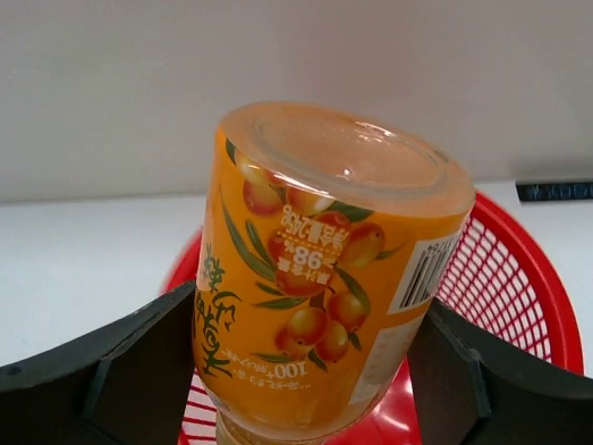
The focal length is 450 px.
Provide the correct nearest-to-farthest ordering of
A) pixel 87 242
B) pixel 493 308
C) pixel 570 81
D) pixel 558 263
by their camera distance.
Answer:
pixel 493 308 < pixel 570 81 < pixel 558 263 < pixel 87 242

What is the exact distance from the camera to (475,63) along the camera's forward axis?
0.430 m

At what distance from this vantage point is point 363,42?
1.372 feet

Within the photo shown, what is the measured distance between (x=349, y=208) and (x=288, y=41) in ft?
1.212

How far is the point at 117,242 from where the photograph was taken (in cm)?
59.5

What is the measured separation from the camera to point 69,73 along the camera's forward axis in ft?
1.541

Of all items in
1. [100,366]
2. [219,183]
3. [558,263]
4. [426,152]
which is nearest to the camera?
[100,366]

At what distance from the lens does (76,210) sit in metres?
0.636

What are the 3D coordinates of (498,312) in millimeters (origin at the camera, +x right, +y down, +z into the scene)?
(153, 68, 324)

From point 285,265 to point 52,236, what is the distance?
612 millimetres

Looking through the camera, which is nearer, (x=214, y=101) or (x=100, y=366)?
(x=100, y=366)

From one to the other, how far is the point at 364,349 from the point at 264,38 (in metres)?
0.373

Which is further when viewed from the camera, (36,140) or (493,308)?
(36,140)

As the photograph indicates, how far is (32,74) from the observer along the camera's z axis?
475 mm

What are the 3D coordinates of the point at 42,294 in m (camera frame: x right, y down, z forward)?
(-0.319, 0.091, 0.568)

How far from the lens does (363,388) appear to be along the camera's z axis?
11.6 centimetres

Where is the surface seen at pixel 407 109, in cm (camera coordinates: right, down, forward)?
(12.0, -12.1, 47.7)

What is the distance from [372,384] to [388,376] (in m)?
0.021

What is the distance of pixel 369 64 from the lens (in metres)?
0.435

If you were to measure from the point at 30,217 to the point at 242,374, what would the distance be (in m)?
0.641

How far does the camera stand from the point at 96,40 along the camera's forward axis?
43.7 centimetres

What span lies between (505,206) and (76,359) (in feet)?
1.811
